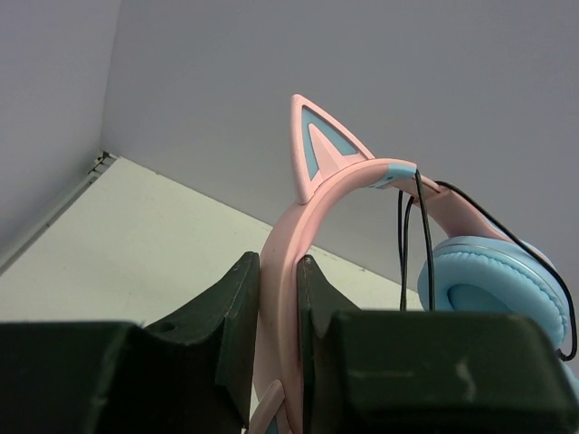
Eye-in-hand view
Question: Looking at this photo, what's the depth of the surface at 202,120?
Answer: 71.4 centimetres

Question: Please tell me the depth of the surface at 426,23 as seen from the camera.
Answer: 54.0 centimetres

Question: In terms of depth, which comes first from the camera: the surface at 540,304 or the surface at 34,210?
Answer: the surface at 540,304

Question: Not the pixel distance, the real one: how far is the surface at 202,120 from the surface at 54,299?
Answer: 41.2 centimetres

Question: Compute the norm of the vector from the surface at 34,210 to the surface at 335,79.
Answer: 58.2 centimetres

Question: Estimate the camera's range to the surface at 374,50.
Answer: 57.8 centimetres

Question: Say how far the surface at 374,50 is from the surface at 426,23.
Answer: 8.6 centimetres

